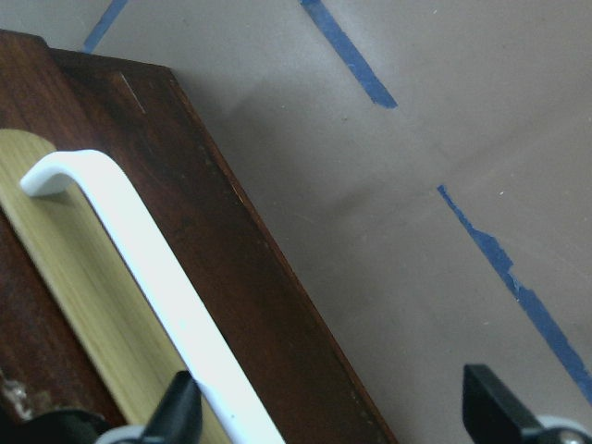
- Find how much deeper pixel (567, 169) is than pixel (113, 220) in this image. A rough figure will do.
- 9 centimeters
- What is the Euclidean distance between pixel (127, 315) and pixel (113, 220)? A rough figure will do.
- 4 centimeters
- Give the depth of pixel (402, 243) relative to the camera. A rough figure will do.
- 26 centimeters
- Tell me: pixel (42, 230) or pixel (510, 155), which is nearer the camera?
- pixel (42, 230)
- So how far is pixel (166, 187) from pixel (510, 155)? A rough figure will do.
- 18 centimeters
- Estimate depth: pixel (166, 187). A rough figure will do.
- 23 centimeters
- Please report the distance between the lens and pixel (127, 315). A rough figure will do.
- 15 centimeters
